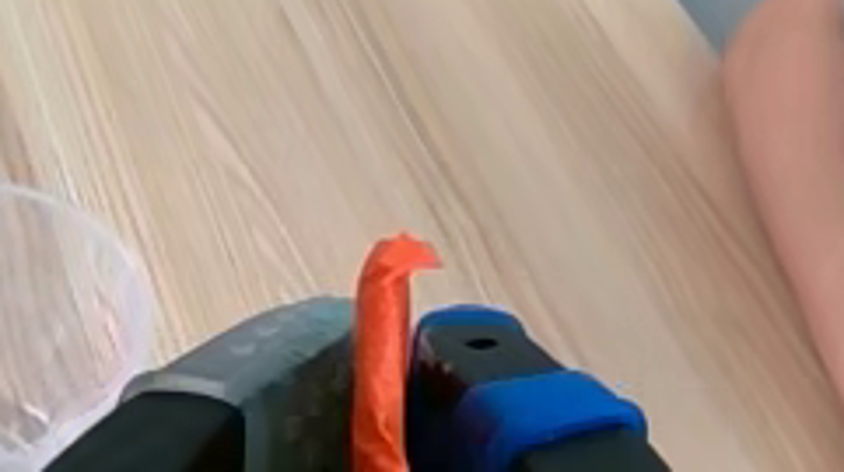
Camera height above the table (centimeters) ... 38.6
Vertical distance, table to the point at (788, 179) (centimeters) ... 3.7
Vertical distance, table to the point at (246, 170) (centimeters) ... 0.0
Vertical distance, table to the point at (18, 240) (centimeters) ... 7.3
